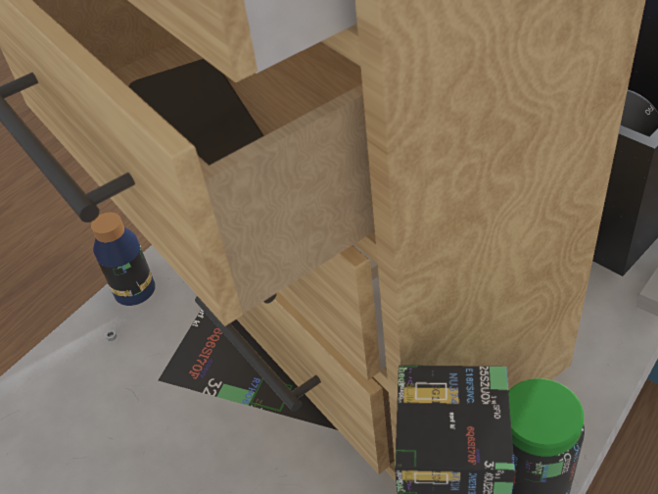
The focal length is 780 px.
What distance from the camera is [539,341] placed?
2.161ft

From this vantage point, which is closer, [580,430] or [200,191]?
[200,191]

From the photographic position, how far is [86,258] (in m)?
2.123

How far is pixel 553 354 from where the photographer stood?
2.285ft

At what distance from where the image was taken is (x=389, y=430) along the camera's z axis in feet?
2.080

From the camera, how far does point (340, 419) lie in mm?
674

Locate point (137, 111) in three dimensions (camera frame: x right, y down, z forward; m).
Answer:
(-0.090, -0.064, 0.372)

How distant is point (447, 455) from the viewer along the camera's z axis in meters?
0.459

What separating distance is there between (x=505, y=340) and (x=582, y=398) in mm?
150

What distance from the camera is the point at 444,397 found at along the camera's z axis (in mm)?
486

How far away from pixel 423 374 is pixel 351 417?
16.1 cm

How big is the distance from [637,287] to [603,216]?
0.086 meters

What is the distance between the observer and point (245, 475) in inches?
27.39

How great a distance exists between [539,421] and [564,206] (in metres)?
0.154

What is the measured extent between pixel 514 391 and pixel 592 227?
0.463ft

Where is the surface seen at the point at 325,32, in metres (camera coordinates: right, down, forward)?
(-0.002, -0.099, 0.364)

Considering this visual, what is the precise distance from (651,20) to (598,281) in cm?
32.2

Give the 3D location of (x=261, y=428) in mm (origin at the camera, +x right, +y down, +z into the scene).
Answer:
(-62, 168, 727)

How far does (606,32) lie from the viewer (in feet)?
1.520
